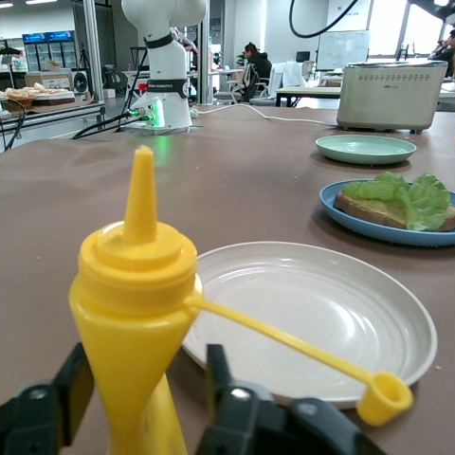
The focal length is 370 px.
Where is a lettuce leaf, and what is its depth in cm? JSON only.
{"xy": [425, 198], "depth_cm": 45.8}
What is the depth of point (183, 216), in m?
0.511
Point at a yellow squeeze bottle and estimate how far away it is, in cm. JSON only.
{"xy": [134, 282], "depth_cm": 10.3}
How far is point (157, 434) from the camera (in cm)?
14.2
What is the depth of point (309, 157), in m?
0.793
